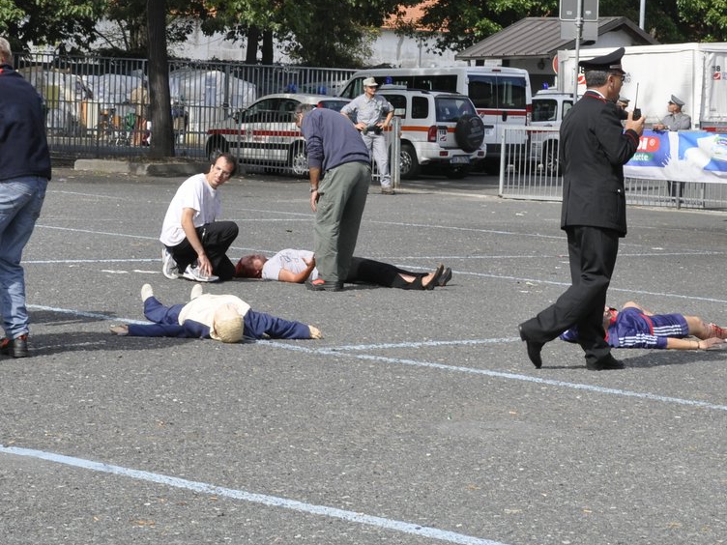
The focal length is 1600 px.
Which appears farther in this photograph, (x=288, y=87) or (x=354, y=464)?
(x=288, y=87)

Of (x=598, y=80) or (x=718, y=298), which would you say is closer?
(x=598, y=80)

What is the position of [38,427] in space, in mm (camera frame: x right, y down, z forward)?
(-1445, 688, 7270)

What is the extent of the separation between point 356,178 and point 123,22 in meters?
43.3

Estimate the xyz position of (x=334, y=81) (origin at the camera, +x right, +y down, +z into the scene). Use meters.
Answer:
(-0.75, -5.00, 41.95)

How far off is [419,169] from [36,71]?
39.0ft

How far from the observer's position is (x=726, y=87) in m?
36.4

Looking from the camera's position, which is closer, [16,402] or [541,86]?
[16,402]

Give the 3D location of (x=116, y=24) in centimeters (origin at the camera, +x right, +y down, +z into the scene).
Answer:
(-971, -977, 6335)

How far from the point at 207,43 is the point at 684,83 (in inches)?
1549

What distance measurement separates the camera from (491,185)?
30.6m

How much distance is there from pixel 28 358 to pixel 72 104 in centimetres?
2997

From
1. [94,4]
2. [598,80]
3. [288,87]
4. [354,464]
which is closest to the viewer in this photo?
[354,464]

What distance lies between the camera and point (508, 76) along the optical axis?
35.3 meters

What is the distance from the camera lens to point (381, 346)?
10.0 m

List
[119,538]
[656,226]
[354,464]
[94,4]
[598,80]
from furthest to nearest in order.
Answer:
[94,4] > [656,226] > [598,80] > [354,464] > [119,538]

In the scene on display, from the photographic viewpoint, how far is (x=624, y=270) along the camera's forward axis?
15.3 meters

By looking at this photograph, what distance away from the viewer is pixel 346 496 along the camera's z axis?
242 inches

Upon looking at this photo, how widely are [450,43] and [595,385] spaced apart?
4864 cm

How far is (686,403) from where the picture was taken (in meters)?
8.33

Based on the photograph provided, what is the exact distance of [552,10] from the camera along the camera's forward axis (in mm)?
56050

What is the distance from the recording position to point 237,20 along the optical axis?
4929 centimetres

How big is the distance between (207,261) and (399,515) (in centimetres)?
745
